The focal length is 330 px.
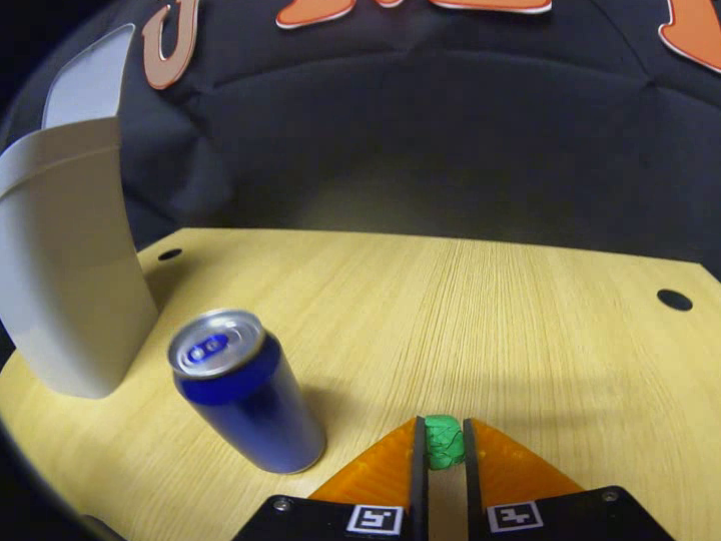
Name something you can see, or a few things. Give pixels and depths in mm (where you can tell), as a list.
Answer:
- wooden tabletop [552,334]: 262 mm
- green crumpled paper [443,441]: 121 mm
- blue pop can [246,405]: 128 mm
- white garbage bin [61,263]

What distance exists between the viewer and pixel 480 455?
9.6cm

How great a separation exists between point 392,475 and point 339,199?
18.23 inches

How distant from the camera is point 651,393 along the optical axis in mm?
164

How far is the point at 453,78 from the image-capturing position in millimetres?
315

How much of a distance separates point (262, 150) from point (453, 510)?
0.560 m

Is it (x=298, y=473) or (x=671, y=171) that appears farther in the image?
(x=671, y=171)

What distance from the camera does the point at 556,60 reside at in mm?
246

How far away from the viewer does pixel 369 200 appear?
0.484m

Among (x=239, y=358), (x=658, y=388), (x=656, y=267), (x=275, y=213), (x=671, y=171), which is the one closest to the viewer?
(x=239, y=358)

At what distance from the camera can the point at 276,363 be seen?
5.66 inches

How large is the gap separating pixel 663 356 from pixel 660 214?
265mm

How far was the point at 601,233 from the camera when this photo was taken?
0.374 metres

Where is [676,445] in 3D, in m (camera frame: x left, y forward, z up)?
(-0.221, 0.110, -0.150)

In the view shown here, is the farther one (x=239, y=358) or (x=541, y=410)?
(x=541, y=410)

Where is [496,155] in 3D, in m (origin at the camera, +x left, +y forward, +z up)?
(-0.168, 0.365, 0.173)

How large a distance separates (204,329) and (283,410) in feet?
0.200

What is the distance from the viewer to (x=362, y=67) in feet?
1.125
